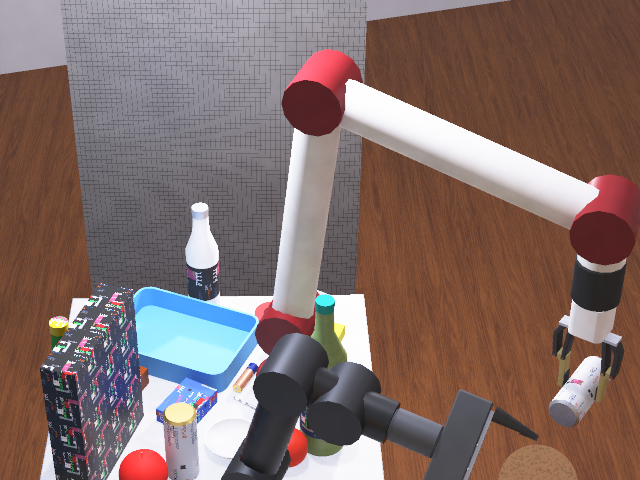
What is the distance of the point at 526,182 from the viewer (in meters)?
1.870

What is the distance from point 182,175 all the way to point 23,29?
253.9 centimetres

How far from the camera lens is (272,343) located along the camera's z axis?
2.181 meters

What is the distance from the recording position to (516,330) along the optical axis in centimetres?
384.5

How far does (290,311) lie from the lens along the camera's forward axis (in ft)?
7.051

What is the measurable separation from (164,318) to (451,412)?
0.847 metres

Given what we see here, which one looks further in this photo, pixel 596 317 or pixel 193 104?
pixel 193 104

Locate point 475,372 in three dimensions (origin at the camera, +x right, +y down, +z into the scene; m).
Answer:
(0.440, 0.375, 3.691)

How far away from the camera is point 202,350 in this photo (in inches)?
93.31

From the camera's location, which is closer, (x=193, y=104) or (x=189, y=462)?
(x=189, y=462)

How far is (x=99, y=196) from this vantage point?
106.60 inches

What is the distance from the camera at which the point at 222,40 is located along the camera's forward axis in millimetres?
2509

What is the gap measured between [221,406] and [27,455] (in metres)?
1.318

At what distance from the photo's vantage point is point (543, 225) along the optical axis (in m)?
4.284

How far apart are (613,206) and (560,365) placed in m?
0.341

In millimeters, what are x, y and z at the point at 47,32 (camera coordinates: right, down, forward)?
(-1050, -800, 5022)

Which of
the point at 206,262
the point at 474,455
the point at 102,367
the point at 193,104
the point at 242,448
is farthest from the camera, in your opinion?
the point at 193,104
